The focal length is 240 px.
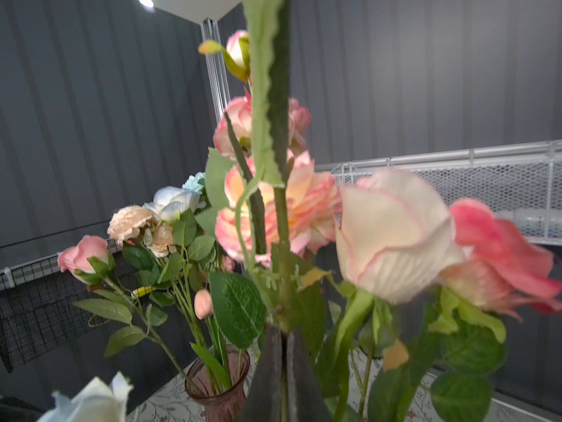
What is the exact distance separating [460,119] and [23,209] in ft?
2.814

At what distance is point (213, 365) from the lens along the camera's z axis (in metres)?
0.369

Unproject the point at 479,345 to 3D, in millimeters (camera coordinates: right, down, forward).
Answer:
(128, 81, 151)

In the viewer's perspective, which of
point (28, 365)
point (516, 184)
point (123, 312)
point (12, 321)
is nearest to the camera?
point (123, 312)

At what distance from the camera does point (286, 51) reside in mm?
67

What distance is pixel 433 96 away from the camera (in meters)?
0.448

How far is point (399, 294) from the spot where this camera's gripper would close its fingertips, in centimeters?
5.8

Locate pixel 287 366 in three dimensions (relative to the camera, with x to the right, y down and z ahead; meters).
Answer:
(0.002, 0.044, 0.073)

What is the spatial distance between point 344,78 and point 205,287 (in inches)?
20.51

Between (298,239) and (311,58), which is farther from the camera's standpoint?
(311,58)

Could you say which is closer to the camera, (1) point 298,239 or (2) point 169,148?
(1) point 298,239

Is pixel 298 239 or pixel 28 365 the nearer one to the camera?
pixel 298 239

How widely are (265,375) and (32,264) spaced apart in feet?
2.058

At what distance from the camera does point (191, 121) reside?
0.738 metres

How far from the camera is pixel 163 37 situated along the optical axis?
664 mm

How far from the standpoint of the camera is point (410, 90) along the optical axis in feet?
1.540

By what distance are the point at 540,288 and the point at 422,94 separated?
457 mm

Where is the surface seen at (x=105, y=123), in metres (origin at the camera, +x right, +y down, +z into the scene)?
(-0.420, -0.197, 0.568)

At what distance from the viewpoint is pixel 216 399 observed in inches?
13.18

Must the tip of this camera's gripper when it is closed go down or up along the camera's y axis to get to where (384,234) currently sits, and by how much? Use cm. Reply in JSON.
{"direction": "up", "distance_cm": 3.9}

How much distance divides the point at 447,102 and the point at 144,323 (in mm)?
618

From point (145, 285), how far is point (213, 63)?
0.673 m

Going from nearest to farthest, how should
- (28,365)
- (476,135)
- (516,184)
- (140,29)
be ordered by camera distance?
(516,184)
(476,135)
(28,365)
(140,29)

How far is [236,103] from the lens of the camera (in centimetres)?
17.2

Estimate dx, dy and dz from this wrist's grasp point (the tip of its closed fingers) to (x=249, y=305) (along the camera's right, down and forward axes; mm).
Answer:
(-22, 11, 65)

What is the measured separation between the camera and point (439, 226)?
0.102m

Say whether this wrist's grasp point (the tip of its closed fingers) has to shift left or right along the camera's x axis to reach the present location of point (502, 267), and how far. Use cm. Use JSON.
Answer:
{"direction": "right", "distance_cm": 11.5}
